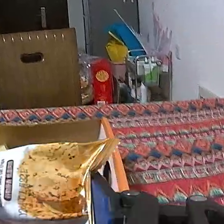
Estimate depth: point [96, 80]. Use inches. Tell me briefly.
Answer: Relative to the camera, point [96, 80] sits at a depth of 77.1 inches.
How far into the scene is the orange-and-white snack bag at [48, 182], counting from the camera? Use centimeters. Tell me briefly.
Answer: The camera is separated from the orange-and-white snack bag at [48, 182] by 13.0 centimeters.
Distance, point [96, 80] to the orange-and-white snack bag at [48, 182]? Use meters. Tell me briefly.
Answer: Taking depth into account, point [96, 80] and the orange-and-white snack bag at [48, 182] are 1.843 meters apart.
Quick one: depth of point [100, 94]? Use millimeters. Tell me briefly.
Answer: From the lens, point [100, 94] is about 1950 millimeters away.
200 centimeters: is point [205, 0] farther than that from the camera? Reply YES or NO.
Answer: NO
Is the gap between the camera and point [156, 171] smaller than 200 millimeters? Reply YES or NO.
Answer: NO
